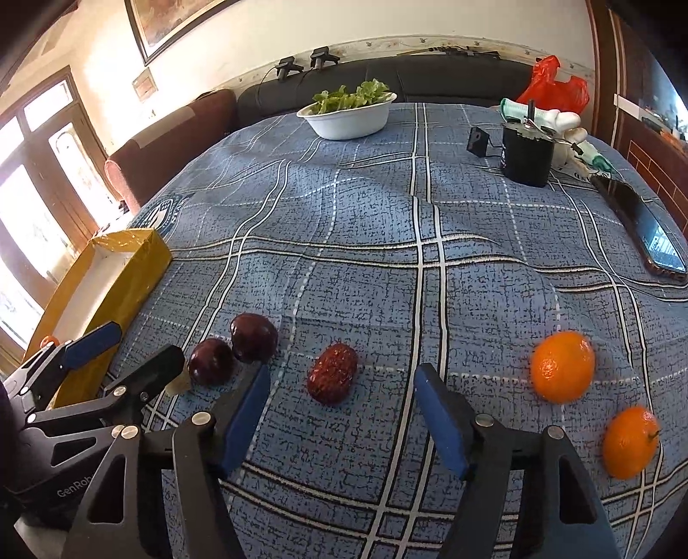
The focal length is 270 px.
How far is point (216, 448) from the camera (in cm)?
6.1
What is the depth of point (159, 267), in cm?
22.3
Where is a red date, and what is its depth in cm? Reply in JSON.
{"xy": [333, 379], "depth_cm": 11.9}
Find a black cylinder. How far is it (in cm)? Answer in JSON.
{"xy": [527, 155], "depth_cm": 17.5}
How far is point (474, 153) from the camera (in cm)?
23.8
